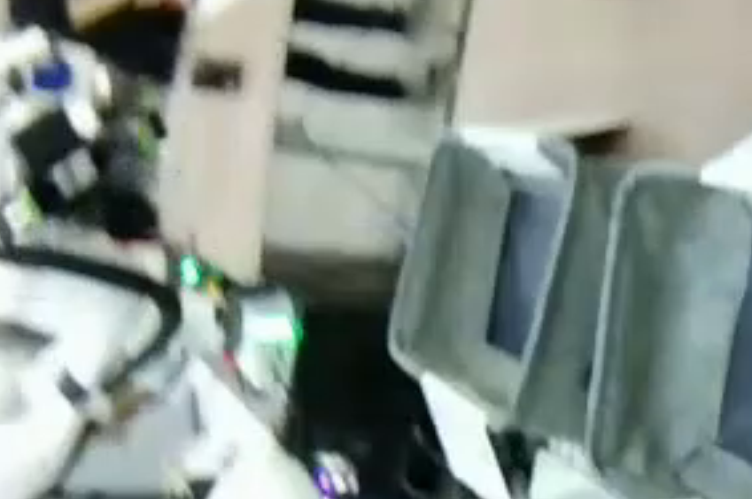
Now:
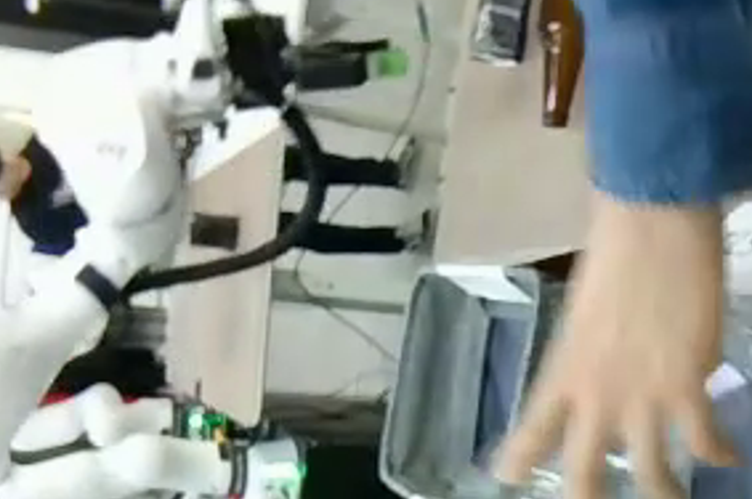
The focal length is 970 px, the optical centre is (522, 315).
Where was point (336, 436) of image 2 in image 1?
[335, 295]
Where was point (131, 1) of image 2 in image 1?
out of view
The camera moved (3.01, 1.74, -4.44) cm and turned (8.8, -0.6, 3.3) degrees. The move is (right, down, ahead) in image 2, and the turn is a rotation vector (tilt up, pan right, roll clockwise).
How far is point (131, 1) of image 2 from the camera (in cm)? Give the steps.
Match in image 1: out of view, so can't triangulate
Depth by eye ≈ 484.9 cm
